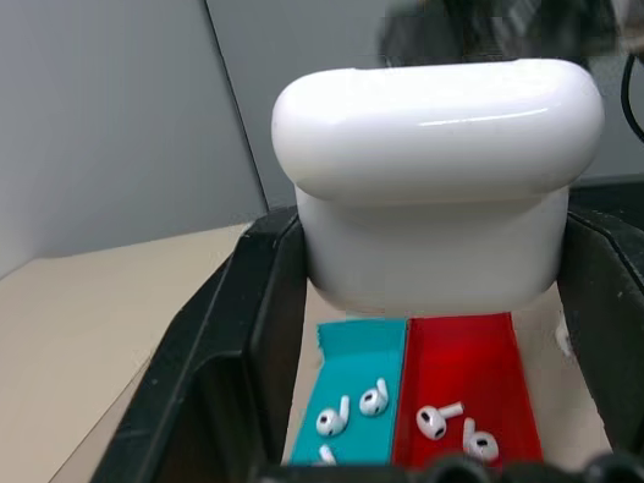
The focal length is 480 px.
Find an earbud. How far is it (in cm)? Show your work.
Location: (375, 398)
Edges: (362, 413), (386, 389)
Span in the image = √((386 − 362)² + (413 − 389)²) = 34 px
Actual span ≈ 2.2 cm
Distance from the camera = focal length × actual span ÷ span in the image = 480 × 2.2 ÷ 34 = 31.1 cm
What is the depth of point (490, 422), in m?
0.279
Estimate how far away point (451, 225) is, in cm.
8.4
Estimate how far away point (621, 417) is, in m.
0.069
